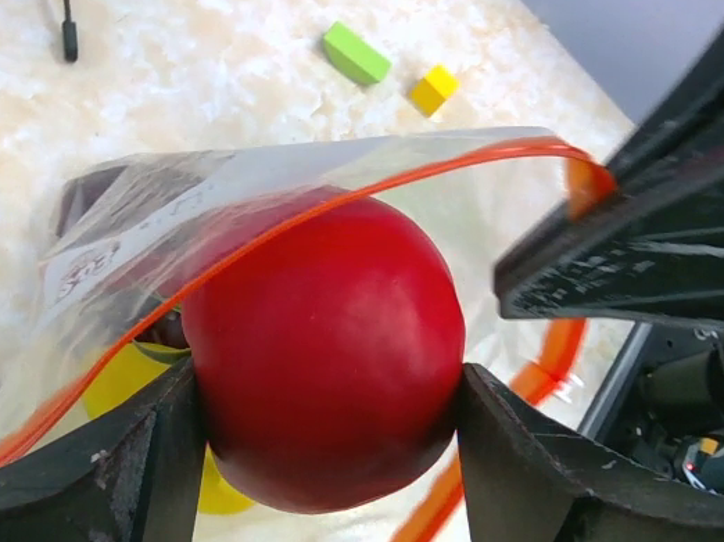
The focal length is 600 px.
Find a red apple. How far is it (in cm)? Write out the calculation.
Position in the image: (322, 325)
Edge pixels: (287, 232), (376, 497)
Apparent size = sqrt((376 - 287)**2 + (497 - 232)**2) = 280 px
Actual size ~ 6.0 cm
Depth = focal length * actual size / apparent size = 600 * 6.0 / 280 = 12.9 cm
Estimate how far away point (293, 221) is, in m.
0.12
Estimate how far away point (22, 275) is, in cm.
32.3
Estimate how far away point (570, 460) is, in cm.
8.5
